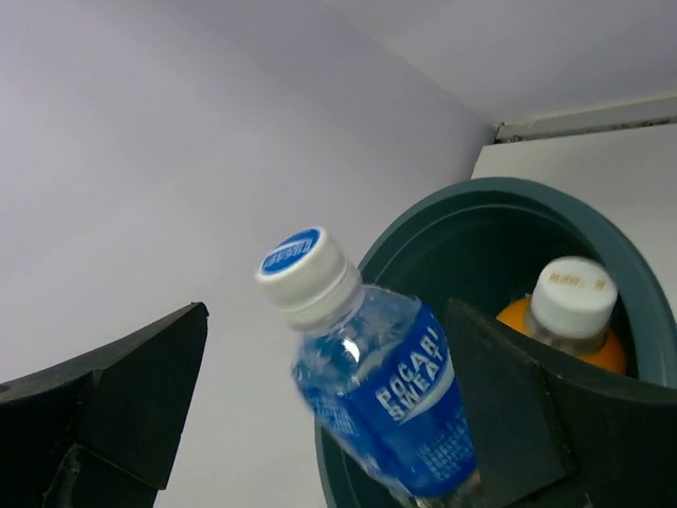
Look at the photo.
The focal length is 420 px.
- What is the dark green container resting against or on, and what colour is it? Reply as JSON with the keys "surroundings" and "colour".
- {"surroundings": "plain, smooth surface", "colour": "white"}
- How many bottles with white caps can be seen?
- Two bottles with white caps can be seen.
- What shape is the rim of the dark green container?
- Round, like a circle
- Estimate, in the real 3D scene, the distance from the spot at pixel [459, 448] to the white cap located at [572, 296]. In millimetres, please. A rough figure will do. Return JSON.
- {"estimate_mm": 88}
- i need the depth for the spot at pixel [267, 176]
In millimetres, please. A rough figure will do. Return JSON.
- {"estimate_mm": 497}
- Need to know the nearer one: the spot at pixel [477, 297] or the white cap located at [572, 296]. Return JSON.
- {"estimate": "white cap located at [572, 296]"}
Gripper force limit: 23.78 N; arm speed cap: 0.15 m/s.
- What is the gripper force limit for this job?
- 23.78 N
